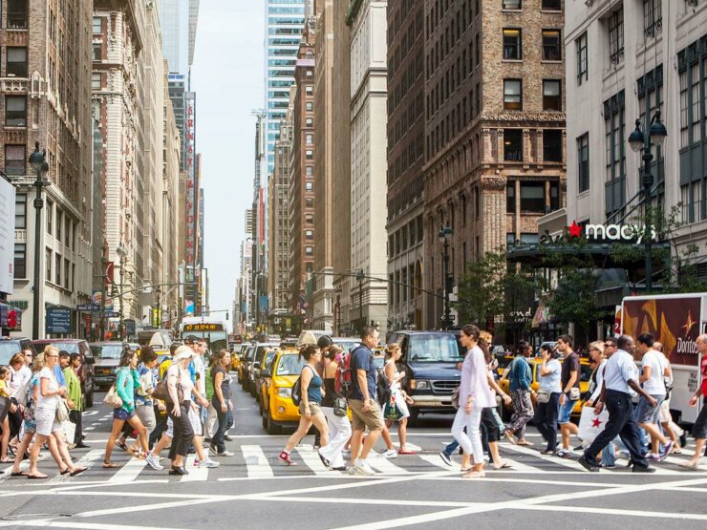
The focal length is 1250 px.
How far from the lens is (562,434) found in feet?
67.1

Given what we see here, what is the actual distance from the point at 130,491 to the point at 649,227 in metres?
20.5

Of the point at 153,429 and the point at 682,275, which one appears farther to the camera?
the point at 682,275

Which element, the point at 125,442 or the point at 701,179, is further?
the point at 701,179

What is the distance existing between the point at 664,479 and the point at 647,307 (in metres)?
11.3

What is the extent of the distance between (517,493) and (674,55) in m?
35.7

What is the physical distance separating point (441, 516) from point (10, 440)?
454 inches

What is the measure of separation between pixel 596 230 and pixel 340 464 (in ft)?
106

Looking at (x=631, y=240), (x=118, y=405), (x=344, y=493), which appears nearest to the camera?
(x=344, y=493)

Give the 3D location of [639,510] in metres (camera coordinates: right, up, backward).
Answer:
(2.97, -2.55, -13.15)

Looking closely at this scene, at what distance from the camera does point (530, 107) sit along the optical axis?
75074 millimetres

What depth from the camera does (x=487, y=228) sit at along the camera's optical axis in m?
74.8

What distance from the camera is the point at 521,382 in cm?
2205

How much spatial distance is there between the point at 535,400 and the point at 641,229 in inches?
828

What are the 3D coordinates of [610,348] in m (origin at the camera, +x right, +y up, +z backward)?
(3.99, -1.29, -19.67)

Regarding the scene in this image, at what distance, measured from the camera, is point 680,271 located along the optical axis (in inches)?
1575

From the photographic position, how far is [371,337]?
18.0 meters

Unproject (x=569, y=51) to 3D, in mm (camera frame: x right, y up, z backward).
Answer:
(10595, 10487, -61617)

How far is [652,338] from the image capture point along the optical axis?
18220 millimetres

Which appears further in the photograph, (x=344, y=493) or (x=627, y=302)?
(x=627, y=302)

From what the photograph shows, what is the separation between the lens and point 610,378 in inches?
679

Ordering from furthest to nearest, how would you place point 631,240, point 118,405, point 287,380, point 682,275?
point 631,240, point 682,275, point 287,380, point 118,405

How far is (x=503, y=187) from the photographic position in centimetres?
7483
